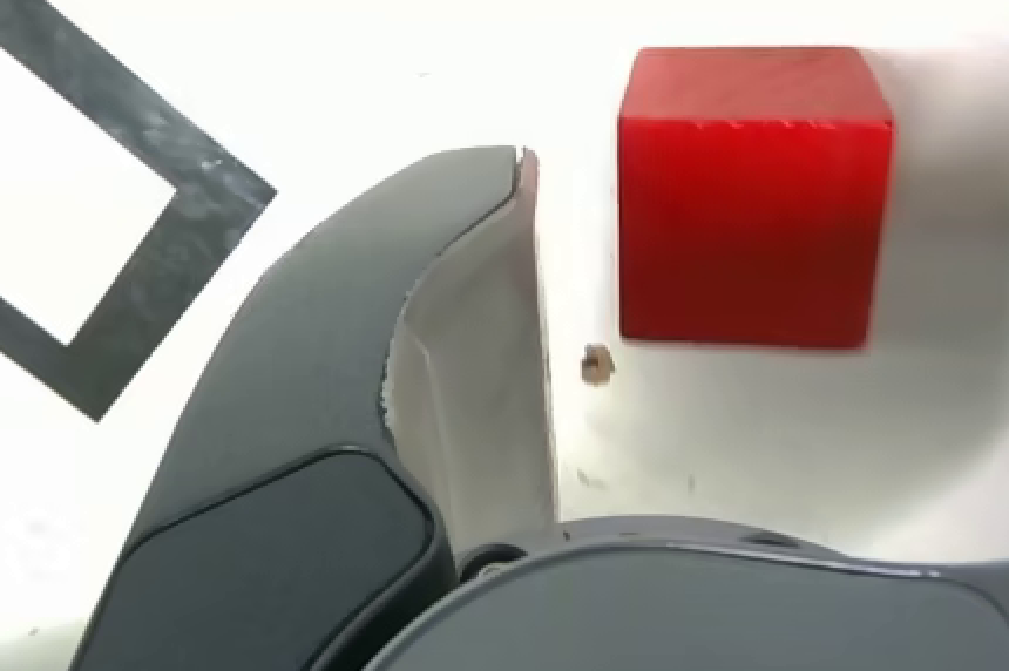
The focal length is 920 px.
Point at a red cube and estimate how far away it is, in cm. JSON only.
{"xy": [752, 148], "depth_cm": 13.3}
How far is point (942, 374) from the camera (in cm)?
18.9
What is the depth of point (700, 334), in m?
0.148
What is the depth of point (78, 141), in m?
0.204
